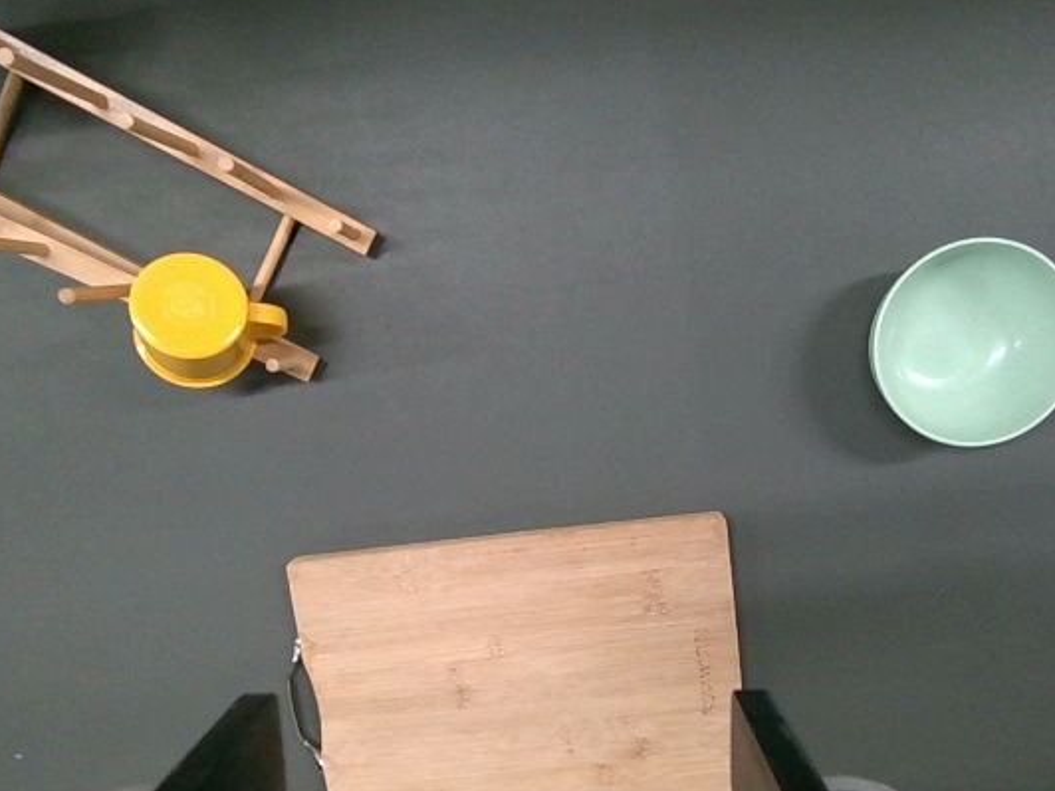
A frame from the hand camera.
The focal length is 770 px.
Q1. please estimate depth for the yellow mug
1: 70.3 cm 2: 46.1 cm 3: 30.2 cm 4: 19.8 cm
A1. 2

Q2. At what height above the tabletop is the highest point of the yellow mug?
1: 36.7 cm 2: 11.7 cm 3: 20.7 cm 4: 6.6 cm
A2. 2

